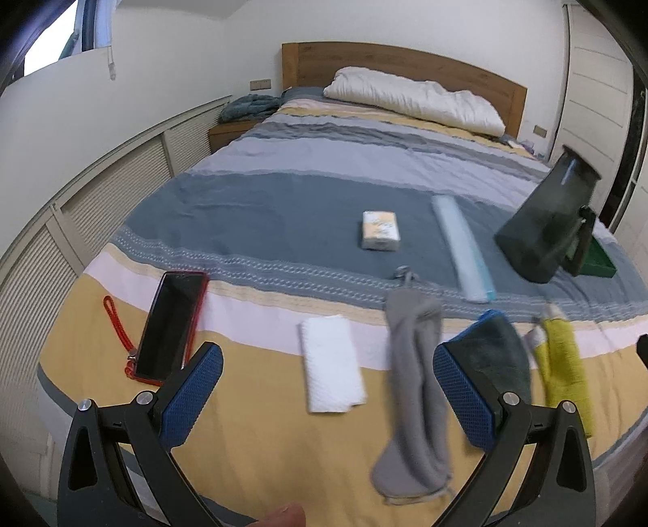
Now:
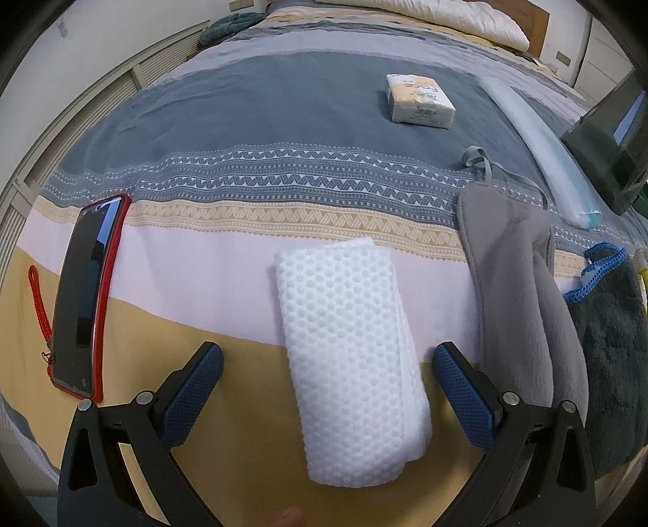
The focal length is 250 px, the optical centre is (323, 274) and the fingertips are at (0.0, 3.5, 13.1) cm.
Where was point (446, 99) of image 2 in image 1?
[396, 232]
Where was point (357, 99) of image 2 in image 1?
[343, 229]
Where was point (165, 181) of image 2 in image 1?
[235, 273]
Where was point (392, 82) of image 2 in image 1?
[365, 220]
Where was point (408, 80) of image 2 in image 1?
[376, 218]
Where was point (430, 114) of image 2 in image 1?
[384, 244]
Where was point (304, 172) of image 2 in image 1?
[313, 282]
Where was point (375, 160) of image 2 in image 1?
[347, 277]
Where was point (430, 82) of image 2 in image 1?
[390, 217]
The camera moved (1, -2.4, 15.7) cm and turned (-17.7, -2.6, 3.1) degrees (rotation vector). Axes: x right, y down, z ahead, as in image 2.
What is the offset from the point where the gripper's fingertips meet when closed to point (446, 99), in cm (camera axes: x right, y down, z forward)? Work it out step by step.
Same point in image 1: (396, 232)
Lens distortion: too large to triangulate
Estimated depth ≈ 15.2 cm
Right of the camera ≈ 10.3 cm
Down from the camera ≈ -14.6 cm
From the fingertips = (right, down, depth) - fingertips = (10.3, -14.6, 15.2) - (0.0, 3.5, 13.1) = (10.3, -18.1, 2.1) cm
Between the fingers? no
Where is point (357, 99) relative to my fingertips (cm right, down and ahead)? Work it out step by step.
Same point in image 1: (343, 229)
Lens distortion: too large to triangulate
Estimated depth ≈ 18.3 cm
Right of the camera ≈ 3.0 cm
Down from the camera ≈ -15.6 cm
From the fingertips = (right, down, depth) - fingertips = (3.0, -15.6, 18.3) - (0.0, 3.5, 13.1) = (3.0, -19.1, 5.2) cm
Between the fingers? no
